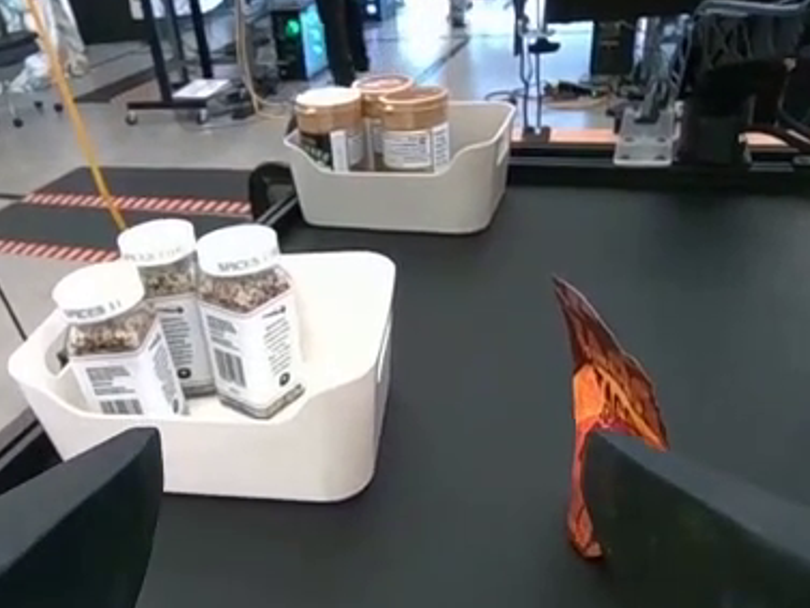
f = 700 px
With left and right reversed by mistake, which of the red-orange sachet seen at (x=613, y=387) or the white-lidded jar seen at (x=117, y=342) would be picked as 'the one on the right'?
The white-lidded jar.
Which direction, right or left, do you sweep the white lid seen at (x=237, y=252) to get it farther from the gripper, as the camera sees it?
Left.
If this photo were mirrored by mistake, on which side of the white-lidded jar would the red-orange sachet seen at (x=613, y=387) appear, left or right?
Left.
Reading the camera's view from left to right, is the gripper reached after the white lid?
Yes.
